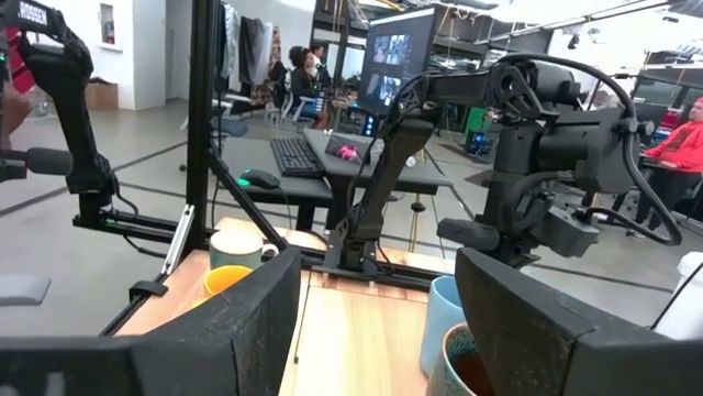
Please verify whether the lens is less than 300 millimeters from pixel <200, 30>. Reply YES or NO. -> NO.
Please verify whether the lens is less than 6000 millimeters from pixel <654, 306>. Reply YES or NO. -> YES.
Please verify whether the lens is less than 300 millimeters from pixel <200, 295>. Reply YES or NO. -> NO.
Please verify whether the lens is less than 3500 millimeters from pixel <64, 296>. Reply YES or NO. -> YES.
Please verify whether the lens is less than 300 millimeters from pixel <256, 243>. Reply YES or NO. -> NO.
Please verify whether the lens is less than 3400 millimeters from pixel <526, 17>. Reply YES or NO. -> NO.
